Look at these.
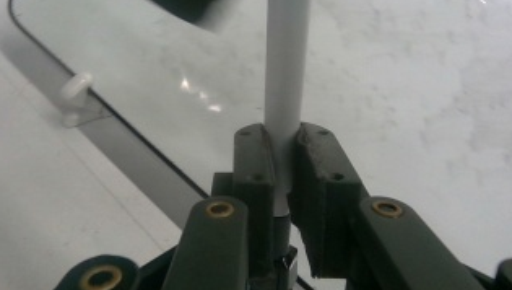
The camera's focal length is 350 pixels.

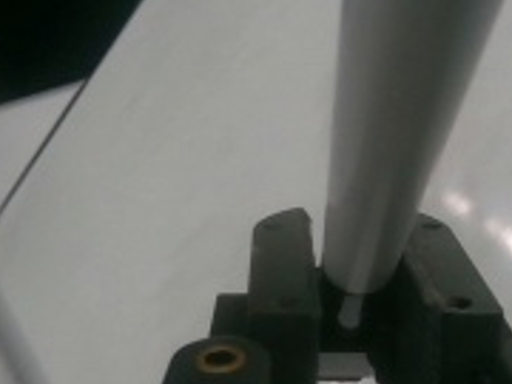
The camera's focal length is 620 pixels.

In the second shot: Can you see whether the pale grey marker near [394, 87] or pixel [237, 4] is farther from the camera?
Pixel [237, 4].

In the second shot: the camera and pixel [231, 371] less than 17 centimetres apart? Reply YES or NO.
YES.

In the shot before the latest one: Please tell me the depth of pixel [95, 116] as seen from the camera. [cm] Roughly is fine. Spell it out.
Twenty-five centimetres.

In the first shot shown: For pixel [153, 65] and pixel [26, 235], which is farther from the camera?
Pixel [153, 65].

